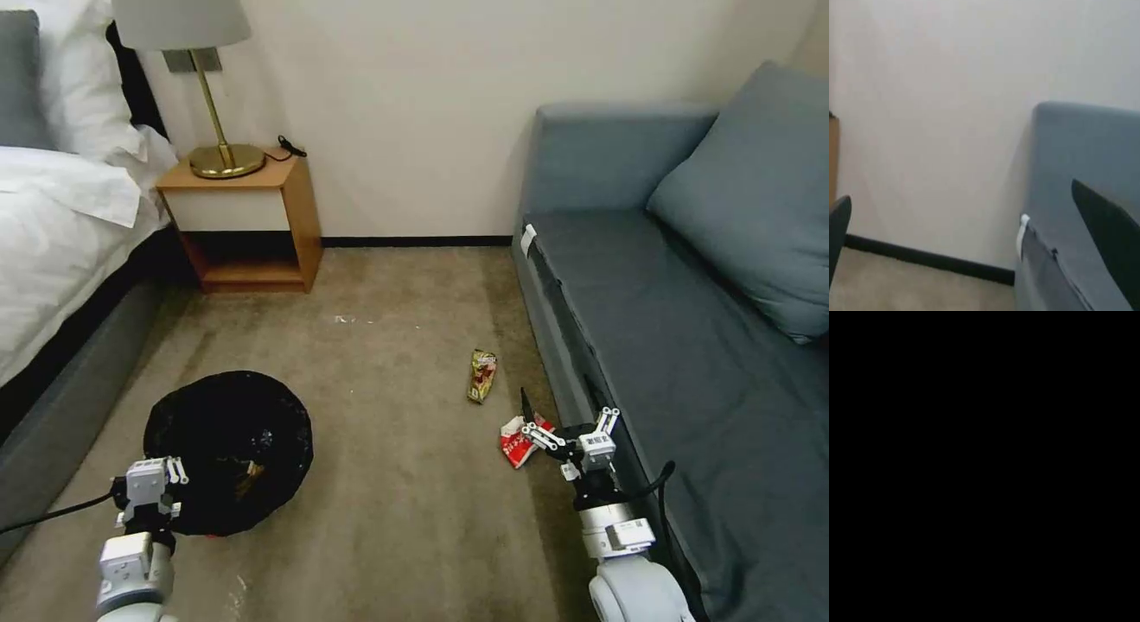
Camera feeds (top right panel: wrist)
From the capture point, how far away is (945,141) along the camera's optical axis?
115.9 centimetres

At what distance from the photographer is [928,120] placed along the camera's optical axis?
3.790 feet

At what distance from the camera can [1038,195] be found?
989 millimetres

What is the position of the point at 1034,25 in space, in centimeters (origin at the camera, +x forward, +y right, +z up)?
(114.1, 18.9, 38.5)

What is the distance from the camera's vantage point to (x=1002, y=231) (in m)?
1.18

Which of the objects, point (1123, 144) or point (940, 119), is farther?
point (940, 119)

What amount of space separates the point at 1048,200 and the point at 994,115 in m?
0.34

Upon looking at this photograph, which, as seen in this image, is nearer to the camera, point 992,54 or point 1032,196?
point 1032,196

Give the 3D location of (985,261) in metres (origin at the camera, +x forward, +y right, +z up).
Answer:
(1.182, 0.000, -0.336)

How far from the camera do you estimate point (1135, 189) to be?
0.97m

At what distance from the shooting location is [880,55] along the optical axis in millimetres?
1144

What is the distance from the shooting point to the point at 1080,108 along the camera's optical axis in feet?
3.33

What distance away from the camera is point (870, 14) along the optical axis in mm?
1137

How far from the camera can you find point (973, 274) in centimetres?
117.7

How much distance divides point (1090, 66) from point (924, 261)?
890 mm

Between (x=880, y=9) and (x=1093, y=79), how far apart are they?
88.7 cm

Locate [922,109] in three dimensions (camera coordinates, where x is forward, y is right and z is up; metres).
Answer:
(1.154, -0.263, 0.146)

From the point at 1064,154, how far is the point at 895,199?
2.274 feet

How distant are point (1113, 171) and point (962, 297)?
61.2cm

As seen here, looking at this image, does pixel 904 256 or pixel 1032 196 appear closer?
pixel 1032 196

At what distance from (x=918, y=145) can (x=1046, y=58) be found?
0.58 meters
